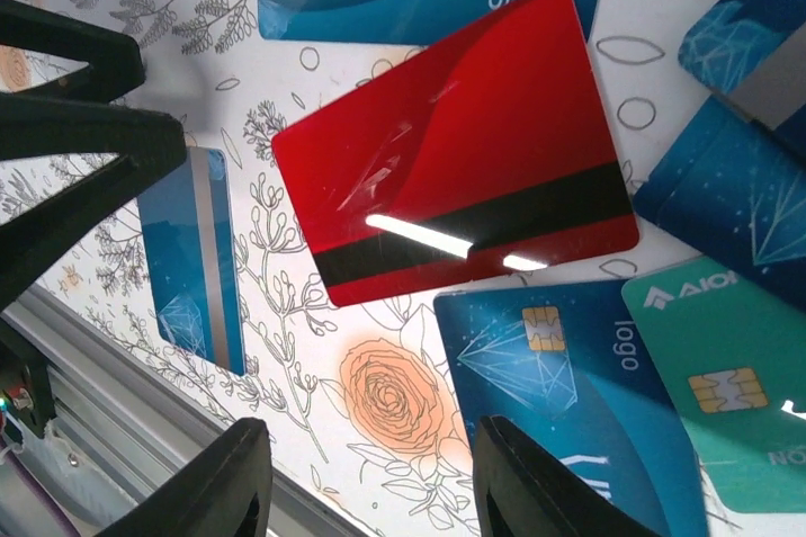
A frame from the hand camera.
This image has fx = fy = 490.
1. For the fingers to point straight at the blue card at pixel (361,19), how much horizontal and vertical travel is needed? Round it.
0.01 m to the left, 0.08 m up.
2. The blue card at pixel (361,19) — how far ahead of the fingertips along the approach axis? Round it.
0.06 m.
